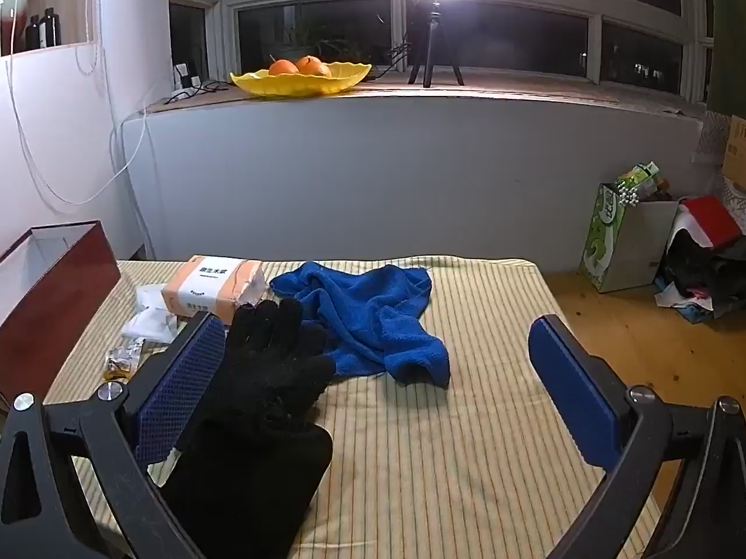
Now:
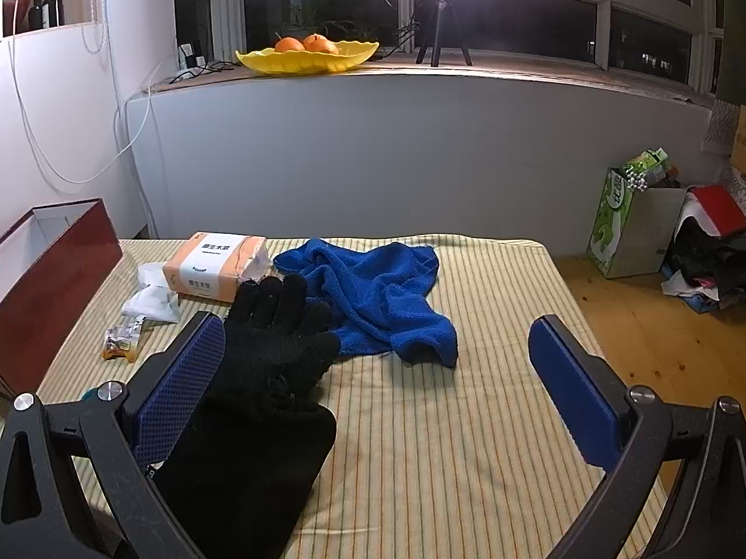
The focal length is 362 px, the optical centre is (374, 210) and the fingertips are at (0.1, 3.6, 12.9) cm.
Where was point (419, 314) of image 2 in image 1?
[412, 335]
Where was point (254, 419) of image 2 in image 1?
[252, 440]
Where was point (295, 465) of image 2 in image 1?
[293, 482]
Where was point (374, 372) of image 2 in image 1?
[369, 392]
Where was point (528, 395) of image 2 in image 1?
[519, 412]
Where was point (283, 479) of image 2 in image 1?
[281, 496]
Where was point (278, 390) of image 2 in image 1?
[275, 412]
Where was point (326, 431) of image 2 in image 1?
[322, 450]
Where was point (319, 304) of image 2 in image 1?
[314, 327]
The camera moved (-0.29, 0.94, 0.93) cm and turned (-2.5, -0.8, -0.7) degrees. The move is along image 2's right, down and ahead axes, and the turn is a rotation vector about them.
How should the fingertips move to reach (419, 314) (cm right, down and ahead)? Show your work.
Same point in image 1: (412, 335)
Lens distortion: small
Without the rotation = (412, 335) rotated by (2.5, 0.8, 0.7) degrees = (415, 318)
Shift in x = 415 − 419 = -4 px, too small to triangulate
Depth by eye ≈ 33.6 cm
Right of the camera ≈ 4.3 cm
Down from the camera ≈ 10.0 cm
From the fingertips = (right, down, depth) − fingertips = (4.3, 10.0, 33.6) − (0.1, 3.6, 12.9) = (4.2, 6.4, 20.7) cm
Between the fingers? no
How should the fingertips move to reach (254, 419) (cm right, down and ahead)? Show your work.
Same point in image 1: (252, 440)
Lens distortion: too large to triangulate
Depth by eye ≈ 20.2 cm
Right of the camera ≈ -8.0 cm
Down from the camera ≈ 13.9 cm
From the fingertips = (right, down, depth) − fingertips = (-8.0, 13.9, 20.2) − (0.1, 3.6, 12.9) = (-8.1, 10.3, 7.3) cm
Between the fingers? no
